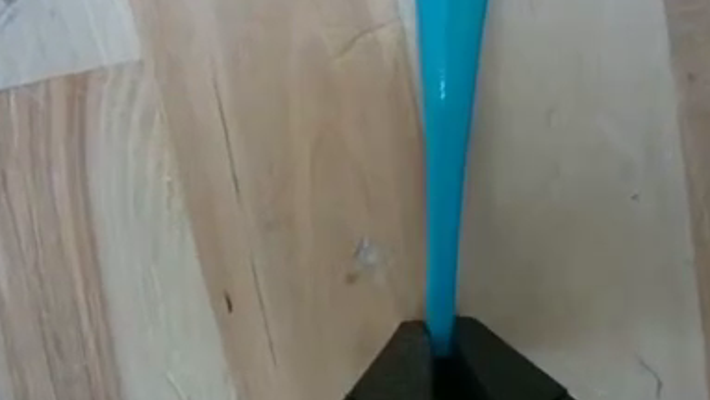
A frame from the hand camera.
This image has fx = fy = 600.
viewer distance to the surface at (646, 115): 0.096 m
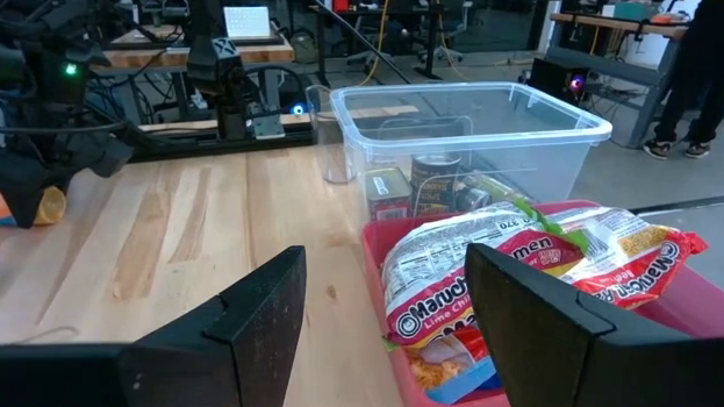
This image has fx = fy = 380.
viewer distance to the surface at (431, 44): 4.270 m
